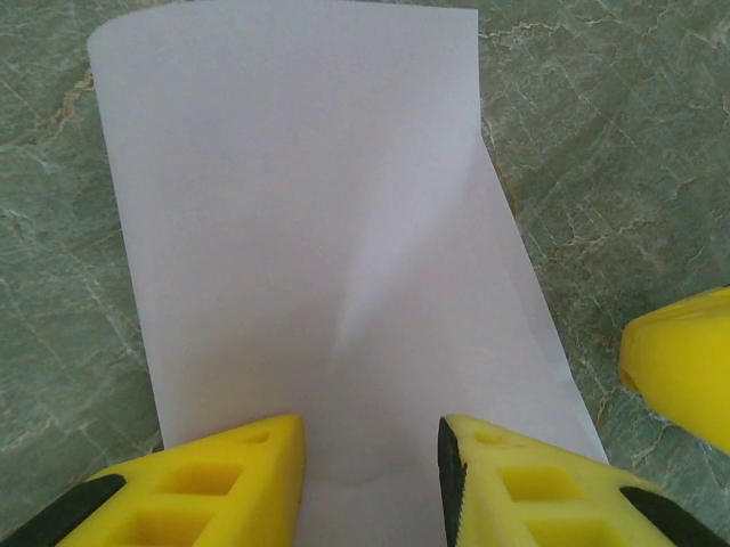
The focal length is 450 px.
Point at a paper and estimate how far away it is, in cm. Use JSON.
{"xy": [331, 267], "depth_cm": 10.4}
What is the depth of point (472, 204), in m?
0.120
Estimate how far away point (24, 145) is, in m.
0.089
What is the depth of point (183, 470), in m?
0.073
